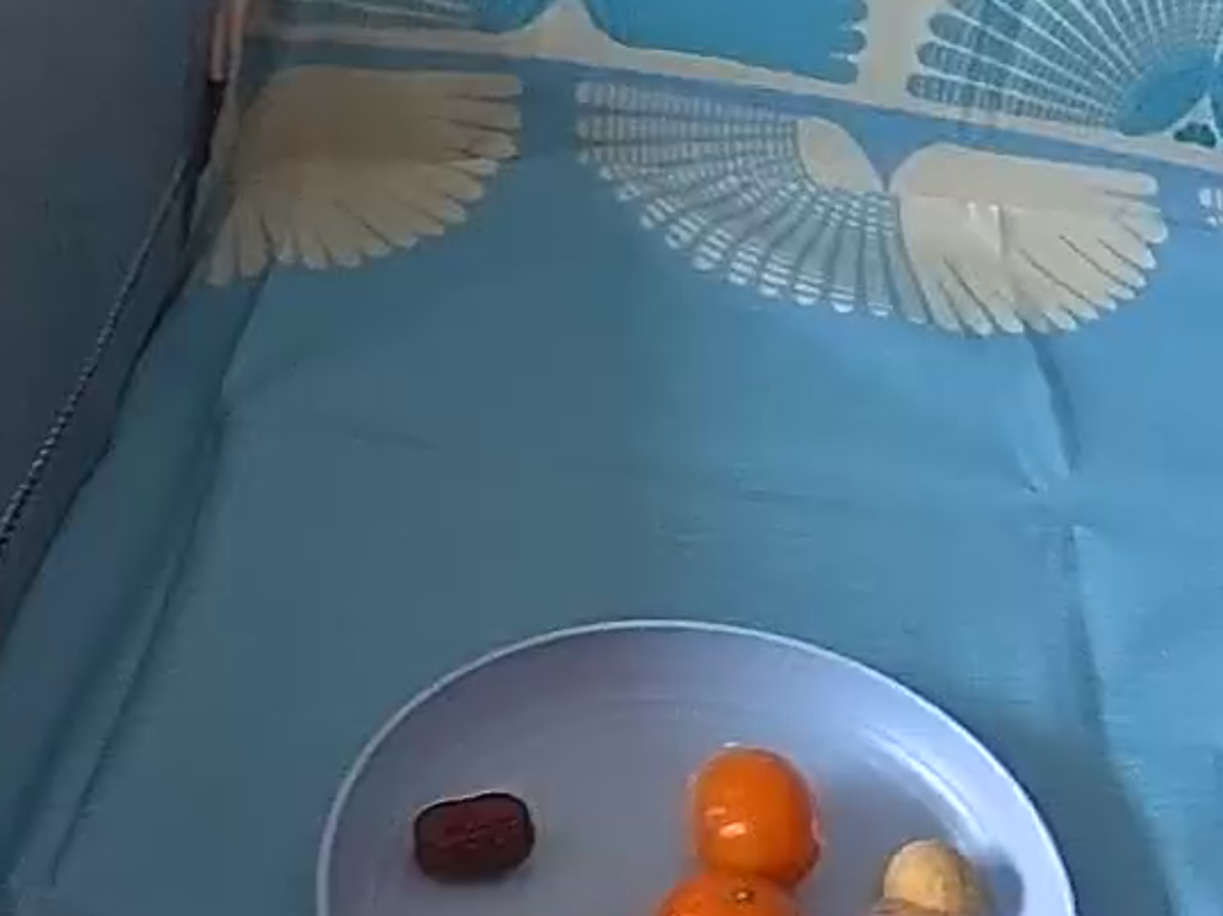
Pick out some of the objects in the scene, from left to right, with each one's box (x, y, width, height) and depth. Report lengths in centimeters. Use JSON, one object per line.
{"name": "dark red date", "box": [412, 793, 123, 89], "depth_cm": 45.0}
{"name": "small orange fruit", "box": [690, 747, 130, 137], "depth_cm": 44.6}

